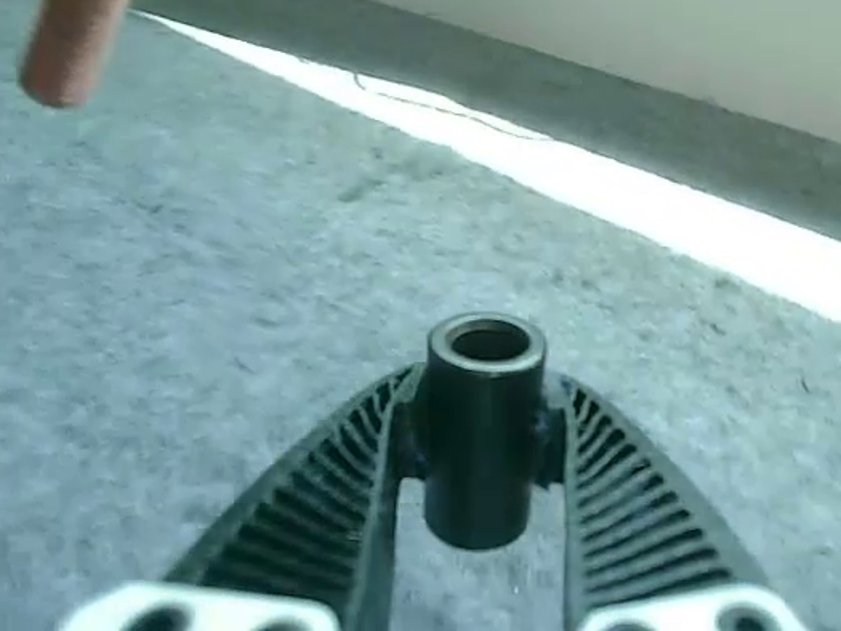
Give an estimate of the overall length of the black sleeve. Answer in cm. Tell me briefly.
3.8cm.

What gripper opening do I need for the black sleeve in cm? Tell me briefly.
Something like 2.1cm.

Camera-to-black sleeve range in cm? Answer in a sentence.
The black sleeve sits about 10.8cm away.

